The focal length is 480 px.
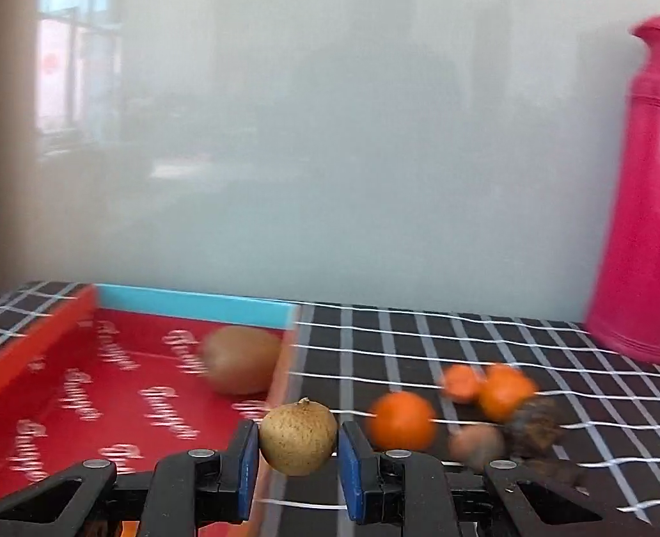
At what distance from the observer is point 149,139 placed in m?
0.51

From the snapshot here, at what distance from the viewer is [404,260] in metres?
0.55

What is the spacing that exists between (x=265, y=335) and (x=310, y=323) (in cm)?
13.8

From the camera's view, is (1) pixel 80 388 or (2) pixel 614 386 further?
(2) pixel 614 386

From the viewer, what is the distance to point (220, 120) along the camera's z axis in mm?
506

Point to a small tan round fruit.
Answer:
(298, 436)

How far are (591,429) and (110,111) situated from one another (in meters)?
0.58

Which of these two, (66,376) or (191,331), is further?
(191,331)

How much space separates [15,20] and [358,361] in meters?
0.59

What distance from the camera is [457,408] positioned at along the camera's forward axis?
0.34m

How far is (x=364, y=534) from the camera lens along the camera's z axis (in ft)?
0.72

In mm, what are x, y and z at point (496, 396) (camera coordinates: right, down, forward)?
(119, 88, 316)

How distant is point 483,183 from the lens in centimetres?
52.2

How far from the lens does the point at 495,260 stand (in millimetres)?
546

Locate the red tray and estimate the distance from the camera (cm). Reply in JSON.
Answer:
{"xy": [57, 388], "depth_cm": 29.4}

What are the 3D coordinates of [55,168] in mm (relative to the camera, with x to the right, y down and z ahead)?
(-337, -133, 518)

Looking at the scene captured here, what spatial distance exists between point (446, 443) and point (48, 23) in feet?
2.05

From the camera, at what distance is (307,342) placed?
0.43m

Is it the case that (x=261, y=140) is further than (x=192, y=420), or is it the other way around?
(x=261, y=140)
